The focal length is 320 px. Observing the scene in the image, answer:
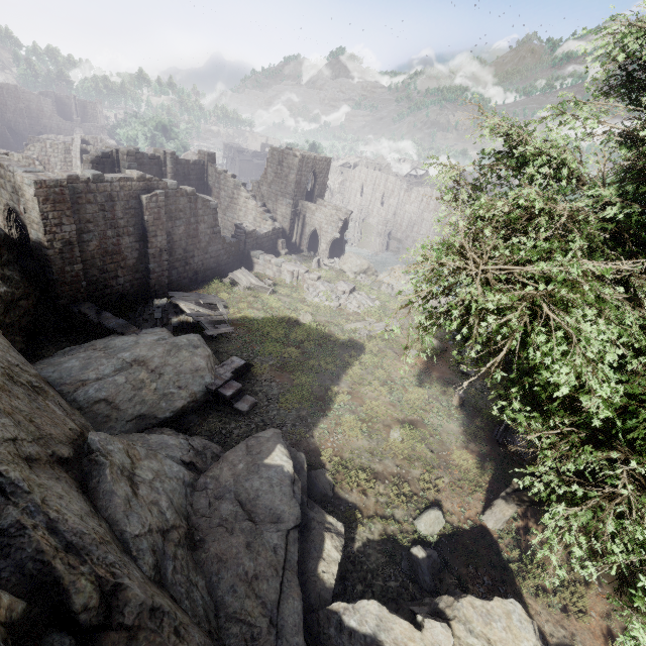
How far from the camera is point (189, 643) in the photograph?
458 cm

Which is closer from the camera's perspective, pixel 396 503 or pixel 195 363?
pixel 396 503

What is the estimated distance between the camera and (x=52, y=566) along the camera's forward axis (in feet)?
13.9

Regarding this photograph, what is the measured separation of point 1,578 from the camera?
402 centimetres

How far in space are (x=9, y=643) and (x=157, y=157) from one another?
3239 centimetres

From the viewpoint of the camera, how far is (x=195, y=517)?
7812 mm

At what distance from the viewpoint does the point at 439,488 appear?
1145cm

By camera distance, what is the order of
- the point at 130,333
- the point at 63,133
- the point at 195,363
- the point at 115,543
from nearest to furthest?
the point at 115,543, the point at 195,363, the point at 130,333, the point at 63,133

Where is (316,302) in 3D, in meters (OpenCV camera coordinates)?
(-0.49, -1.54, 24.05)

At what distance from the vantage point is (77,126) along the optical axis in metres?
72.6

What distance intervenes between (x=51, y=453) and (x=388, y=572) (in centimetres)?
870

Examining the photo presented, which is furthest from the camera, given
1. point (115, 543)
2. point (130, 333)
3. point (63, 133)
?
point (63, 133)

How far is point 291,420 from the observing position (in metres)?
13.4

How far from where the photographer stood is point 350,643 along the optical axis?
625 centimetres

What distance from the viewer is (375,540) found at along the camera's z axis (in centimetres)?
958

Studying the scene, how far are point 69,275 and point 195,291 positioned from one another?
7.93 m

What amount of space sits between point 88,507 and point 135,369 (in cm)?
748

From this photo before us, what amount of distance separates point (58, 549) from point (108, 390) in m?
8.44

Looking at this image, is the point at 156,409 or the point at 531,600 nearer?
the point at 531,600

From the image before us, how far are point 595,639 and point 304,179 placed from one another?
120 feet

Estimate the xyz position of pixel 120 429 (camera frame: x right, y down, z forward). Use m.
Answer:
(-7.03, 3.70, 11.23)

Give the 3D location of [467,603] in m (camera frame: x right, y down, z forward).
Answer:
(2.95, 5.70, 6.58)
